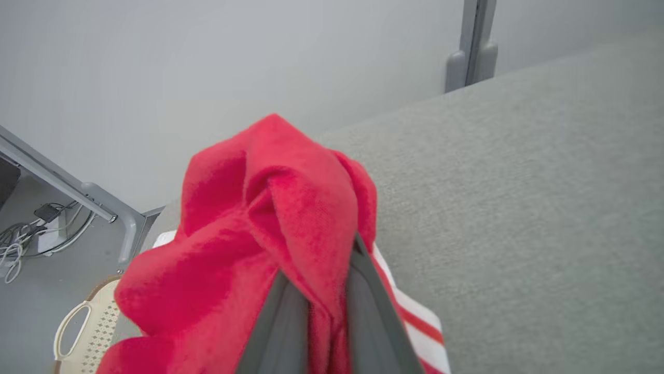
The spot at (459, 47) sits 51.8 cm from the camera.
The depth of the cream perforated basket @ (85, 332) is 52.5 cm.
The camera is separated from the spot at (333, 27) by 45.7 cm.
